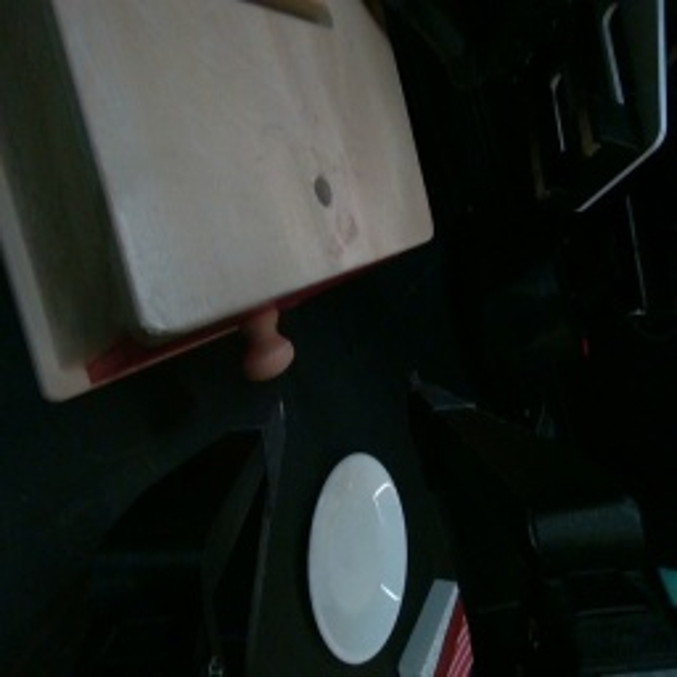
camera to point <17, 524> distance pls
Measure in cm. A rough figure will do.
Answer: 16 cm.
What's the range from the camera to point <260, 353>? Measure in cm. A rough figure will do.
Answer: 17 cm.
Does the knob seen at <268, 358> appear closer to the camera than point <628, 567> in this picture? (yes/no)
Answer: No.
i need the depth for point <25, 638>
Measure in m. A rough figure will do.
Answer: 0.15 m.
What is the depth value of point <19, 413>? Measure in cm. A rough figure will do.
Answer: 16 cm.
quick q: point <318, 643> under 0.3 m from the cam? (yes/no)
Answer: Yes.
